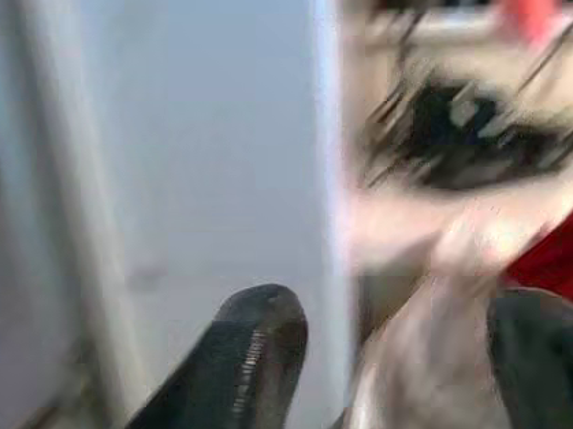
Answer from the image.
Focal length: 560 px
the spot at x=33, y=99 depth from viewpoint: 302 mm
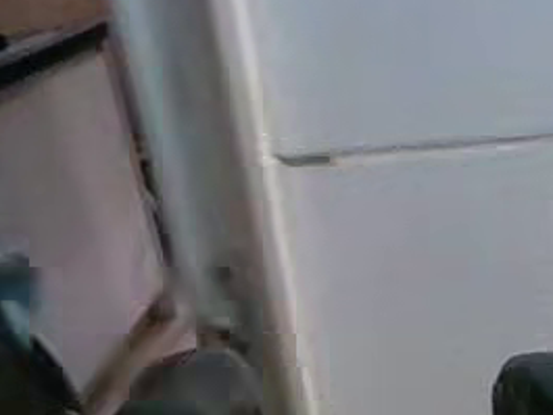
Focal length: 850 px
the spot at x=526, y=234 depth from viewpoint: 345 mm
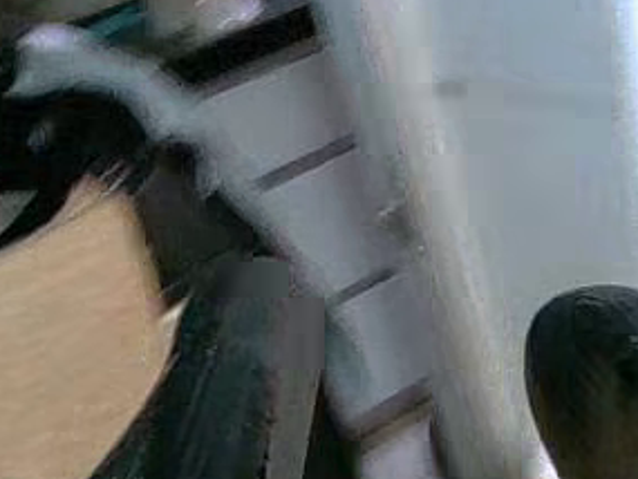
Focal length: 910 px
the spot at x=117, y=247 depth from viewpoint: 450 mm
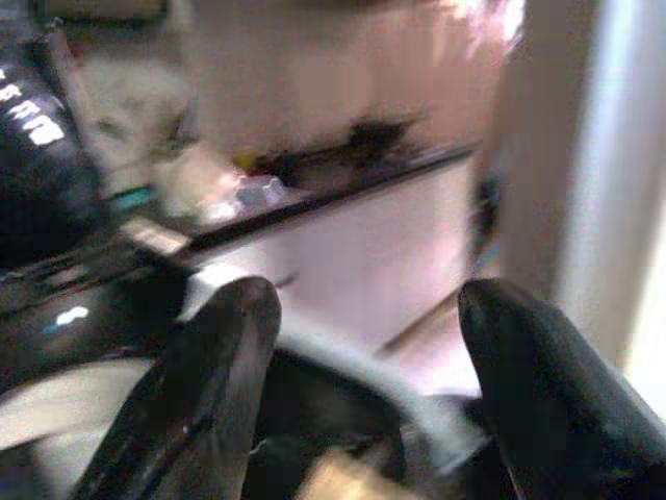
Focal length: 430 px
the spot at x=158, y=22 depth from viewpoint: 1049 mm
